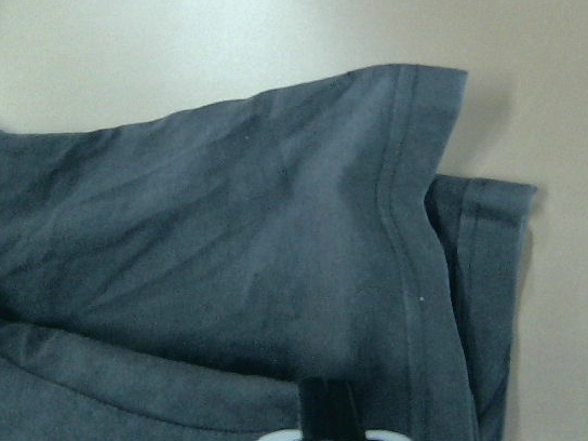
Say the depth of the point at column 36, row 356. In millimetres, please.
235
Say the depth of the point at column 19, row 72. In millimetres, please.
336
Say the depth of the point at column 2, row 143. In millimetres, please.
274
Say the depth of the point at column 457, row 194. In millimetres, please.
207
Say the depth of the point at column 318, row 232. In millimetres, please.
218
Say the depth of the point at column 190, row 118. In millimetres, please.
257
